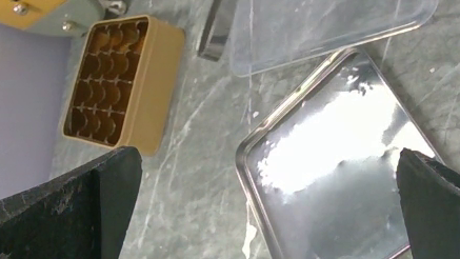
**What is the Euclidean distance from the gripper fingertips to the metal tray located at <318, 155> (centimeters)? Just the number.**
28.5

